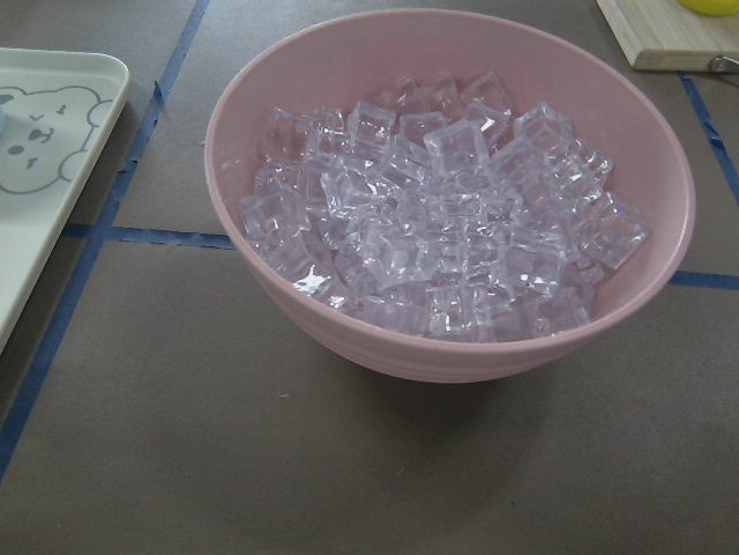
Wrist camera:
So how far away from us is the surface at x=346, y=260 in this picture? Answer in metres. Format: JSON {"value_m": 0.238}
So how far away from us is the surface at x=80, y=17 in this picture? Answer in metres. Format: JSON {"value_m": 0.433}
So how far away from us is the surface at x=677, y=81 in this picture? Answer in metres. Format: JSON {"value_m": 0.426}
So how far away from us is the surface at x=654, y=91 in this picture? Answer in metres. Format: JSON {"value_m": 0.416}
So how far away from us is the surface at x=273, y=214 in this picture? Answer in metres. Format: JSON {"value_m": 0.233}
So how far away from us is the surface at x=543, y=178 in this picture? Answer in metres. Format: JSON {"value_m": 0.262}
